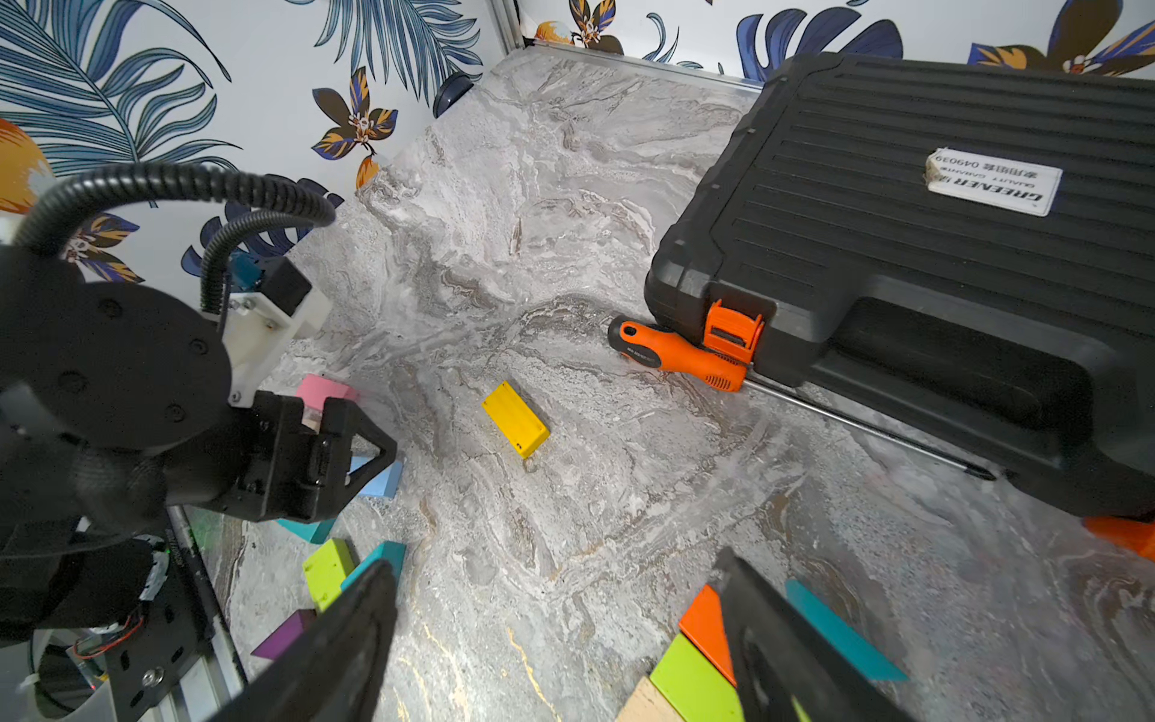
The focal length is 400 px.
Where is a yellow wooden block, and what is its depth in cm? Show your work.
Location: (507, 410)
Opposite edges: (492, 393), (537, 446)
Span in the image = sqrt((537 - 492)**2 + (446 - 393)**2) = 70 px
Actual span ~ 6.0 cm
Depth = focal length * actual span / span in the image = 400 * 6.0 / 70 = 34.3 cm
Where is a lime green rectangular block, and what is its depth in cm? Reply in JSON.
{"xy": [687, 680], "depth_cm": 22.8}
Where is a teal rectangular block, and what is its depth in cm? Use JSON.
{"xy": [391, 547], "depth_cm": 30.2}
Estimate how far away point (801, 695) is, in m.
0.072
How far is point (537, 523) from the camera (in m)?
0.302
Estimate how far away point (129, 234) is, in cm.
46.3
